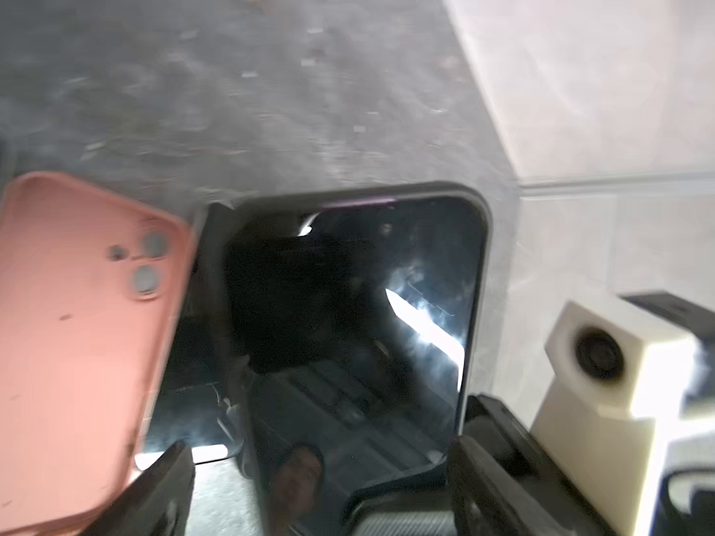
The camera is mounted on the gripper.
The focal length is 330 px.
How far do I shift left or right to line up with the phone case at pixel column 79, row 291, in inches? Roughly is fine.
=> 4 in left
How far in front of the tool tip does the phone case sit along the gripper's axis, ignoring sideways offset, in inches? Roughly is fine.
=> 3 in
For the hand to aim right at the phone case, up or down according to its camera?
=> up
